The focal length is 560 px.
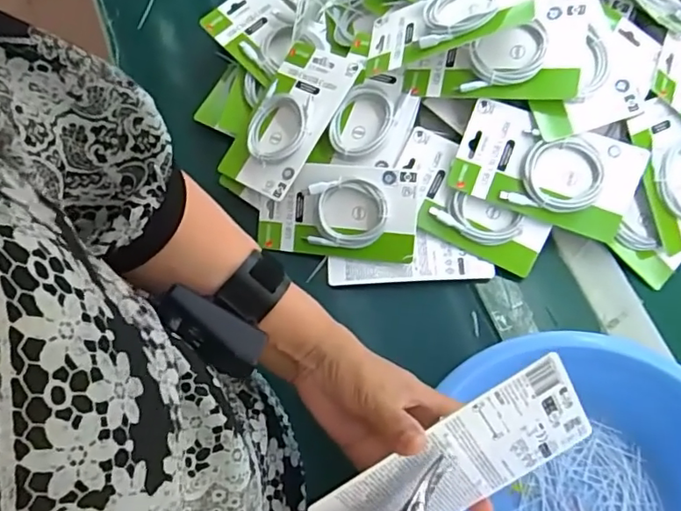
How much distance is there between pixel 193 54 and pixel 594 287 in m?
0.582

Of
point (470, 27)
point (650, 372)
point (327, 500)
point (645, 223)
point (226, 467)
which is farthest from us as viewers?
point (645, 223)

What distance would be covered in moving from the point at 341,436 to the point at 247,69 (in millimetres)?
468

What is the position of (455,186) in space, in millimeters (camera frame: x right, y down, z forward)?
(126, -75, 610)

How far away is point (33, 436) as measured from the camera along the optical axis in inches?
6.74

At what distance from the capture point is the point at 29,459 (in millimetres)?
169

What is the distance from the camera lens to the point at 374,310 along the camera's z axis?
628mm

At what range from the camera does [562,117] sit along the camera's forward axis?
0.586m

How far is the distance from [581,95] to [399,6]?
23.4cm

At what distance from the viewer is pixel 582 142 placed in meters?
0.579

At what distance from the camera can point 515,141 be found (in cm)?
59.7

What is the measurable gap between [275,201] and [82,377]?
46.4 cm

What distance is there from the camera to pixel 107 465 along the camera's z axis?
0.613 feet

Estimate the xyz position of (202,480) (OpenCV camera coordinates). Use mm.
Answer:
(-69, 112, 277)

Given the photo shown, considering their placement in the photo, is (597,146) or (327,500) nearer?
(327,500)

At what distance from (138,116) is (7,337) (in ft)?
0.627

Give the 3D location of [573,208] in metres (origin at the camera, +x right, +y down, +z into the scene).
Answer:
(0.244, -0.049, 0.586)

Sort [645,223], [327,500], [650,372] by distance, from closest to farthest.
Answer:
[327,500]
[650,372]
[645,223]

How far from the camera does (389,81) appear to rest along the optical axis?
63.8cm

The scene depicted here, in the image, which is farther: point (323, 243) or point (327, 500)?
point (323, 243)

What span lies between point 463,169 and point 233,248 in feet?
1.036

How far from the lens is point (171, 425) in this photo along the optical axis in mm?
230
